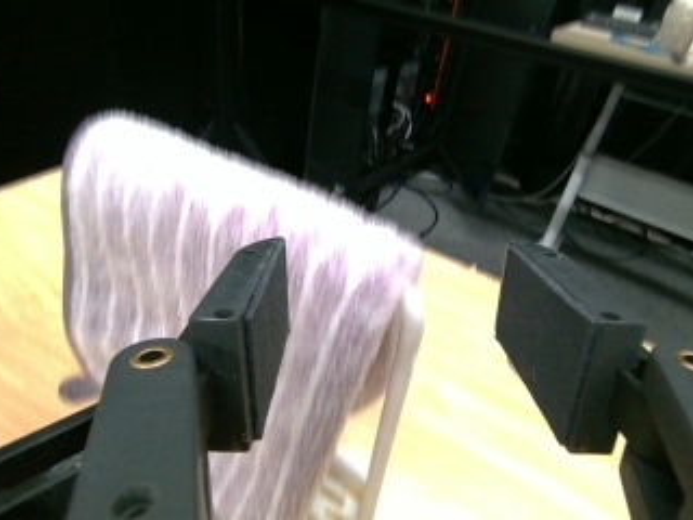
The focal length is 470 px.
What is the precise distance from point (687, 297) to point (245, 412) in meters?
1.91

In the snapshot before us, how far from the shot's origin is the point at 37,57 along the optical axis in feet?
3.86

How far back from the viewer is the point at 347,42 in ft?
4.67

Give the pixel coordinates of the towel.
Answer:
(178, 250)

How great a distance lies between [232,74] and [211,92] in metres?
0.09

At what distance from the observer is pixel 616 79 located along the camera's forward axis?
0.87 meters

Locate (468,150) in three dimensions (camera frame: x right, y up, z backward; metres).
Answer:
(0.457, 0.408, -1.745)

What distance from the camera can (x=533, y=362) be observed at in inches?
3.47

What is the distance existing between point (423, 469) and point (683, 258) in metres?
1.92

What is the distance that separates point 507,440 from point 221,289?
304mm

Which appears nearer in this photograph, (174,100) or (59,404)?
(59,404)

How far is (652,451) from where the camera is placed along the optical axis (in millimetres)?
66

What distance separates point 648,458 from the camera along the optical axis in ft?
0.22

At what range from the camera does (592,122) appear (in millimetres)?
1731

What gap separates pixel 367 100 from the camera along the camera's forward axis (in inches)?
58.95

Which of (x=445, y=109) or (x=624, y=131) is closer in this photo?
(x=624, y=131)

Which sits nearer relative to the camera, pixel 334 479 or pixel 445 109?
pixel 334 479

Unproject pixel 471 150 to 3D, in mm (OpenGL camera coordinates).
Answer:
(461, 404, -1729)
